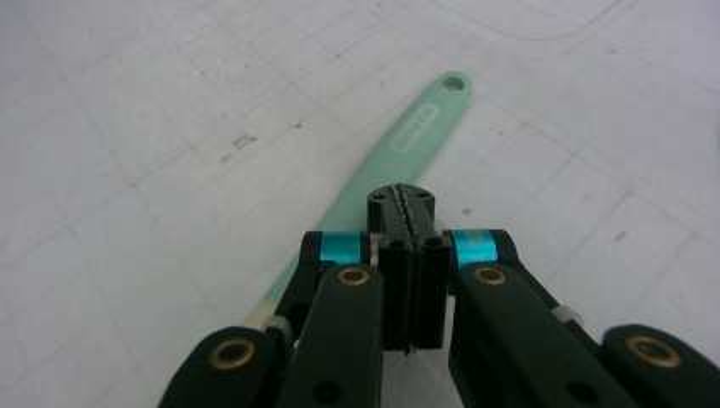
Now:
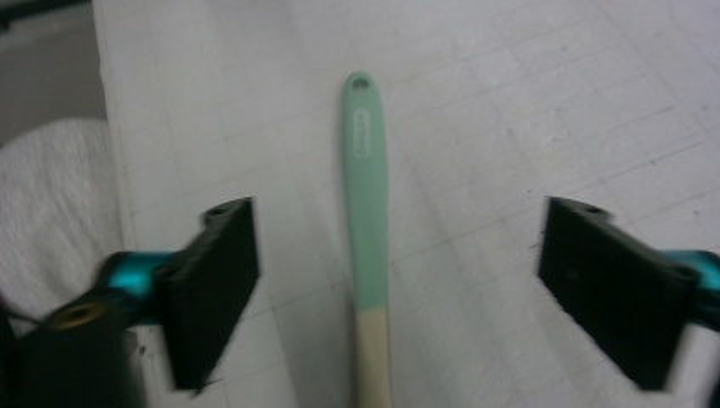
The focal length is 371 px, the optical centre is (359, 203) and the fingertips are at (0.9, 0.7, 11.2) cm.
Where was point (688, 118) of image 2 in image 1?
[366, 15]
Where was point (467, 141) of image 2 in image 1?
[159, 92]
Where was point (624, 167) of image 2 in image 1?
[312, 67]
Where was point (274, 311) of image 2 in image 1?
out of view
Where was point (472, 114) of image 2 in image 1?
[165, 69]
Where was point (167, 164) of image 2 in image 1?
out of view
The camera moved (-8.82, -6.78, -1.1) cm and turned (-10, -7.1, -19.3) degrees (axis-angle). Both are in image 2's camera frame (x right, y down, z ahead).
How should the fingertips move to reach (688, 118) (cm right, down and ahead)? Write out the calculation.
In image 1: (366, 15)
Lens distortion: small
Corrected for the turn = (366, 15) rotated by (10, 7.1, 19.3) degrees = (497, -56)
Shift in x = 497 − 688 = -191 px
Pixels from centre = 497 − 359 = 138 px
Depth = (focal length × move right − pixels from centre × move ahead) ÷ shift = (371 × (-8.82) − 138 × (-1.1)) ÷ (-191) = (-3272.22 − (-151.8)) ÷ (-191) = -3120.42 ÷ (-191) = 16.3 cm
Right of the camera ≈ 14.6 cm
Down from the camera ≈ -3.8 cm
From the fingertips = (right, down, depth) − fingertips = (14.6, -3.8, 16.3) − (0.9, 0.7, 11.2) = (13.7, -4.5, 5.1) cm
Between the fingers? no
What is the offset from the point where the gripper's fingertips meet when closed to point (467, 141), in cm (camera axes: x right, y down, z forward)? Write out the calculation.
In image 1: (159, 92)
Lens distortion: small
Corrected for the turn = (159, 92) rotated by (10, 7.1, 19.3) degrees = (259, -30)
Shift in x = 259 − 467 = -208 px
Pixels from centre = 259 − 359 = -100 px
Depth = (focal length × move right − pixels from centre × move ahead) ÷ shift = (371 × (-8.82) − (-100) × (-1.1)) ÷ (-208) = (-3272.22 − 110) ÷ (-208) = -3382.22 ÷ (-208) = 16.3 cm
Right of the camera = (x − centre x) × depth ÷ focal length = (467 − 359) × 16.3 ÷ 371 = 4.7 cm
Down from the camera = (y − centre y) × depth ÷ focal length = (141 − 203) × 16.3 ÷ 371 = -2.7 cm
From the fingertips = (right, down, depth) − fingertips = (4.7, -2.7, 16.3) − (0.9, 0.7, 11.2) = (3.8, -3.4, 5.1) cm
Between the fingers? no
